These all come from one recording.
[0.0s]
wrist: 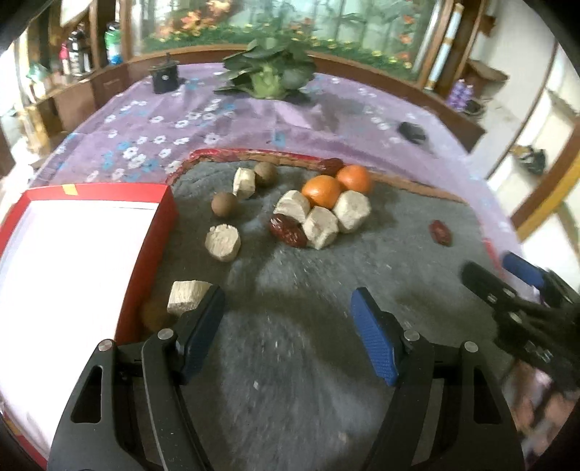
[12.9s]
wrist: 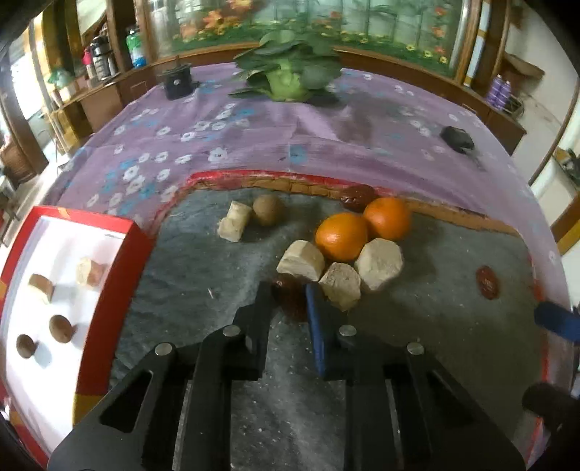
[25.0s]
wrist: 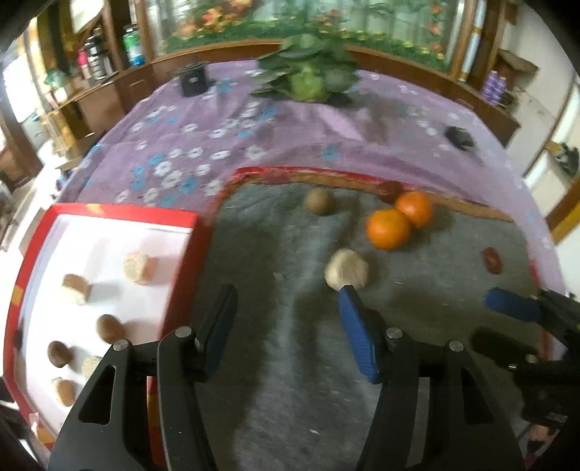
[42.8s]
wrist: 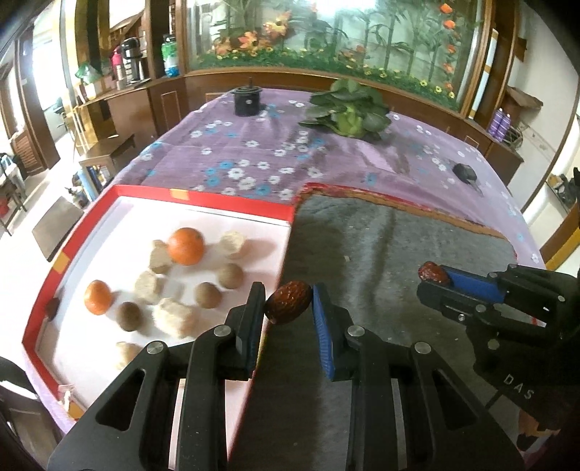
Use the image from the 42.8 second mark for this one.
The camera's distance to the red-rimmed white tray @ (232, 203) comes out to twenty-two centimetres.
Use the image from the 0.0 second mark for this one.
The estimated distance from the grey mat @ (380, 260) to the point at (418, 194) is thirteen centimetres.
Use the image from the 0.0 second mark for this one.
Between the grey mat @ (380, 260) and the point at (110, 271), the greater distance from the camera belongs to the grey mat @ (380, 260).
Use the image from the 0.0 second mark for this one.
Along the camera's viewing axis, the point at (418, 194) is twenty-five centimetres out.
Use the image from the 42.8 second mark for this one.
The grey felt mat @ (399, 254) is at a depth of twenty-two centimetres.
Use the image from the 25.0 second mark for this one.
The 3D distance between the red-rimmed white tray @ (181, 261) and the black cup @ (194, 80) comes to thirty-eight centimetres.
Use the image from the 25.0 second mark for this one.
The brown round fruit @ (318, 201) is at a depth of seventeen centimetres.
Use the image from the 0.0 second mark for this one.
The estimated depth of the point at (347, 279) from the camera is sixteen centimetres.
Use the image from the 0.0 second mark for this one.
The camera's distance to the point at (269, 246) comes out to seventeen centimetres.
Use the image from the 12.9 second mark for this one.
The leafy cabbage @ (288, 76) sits twenty-five centimetres from the camera.
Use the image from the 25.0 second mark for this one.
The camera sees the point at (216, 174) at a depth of twenty-two centimetres.
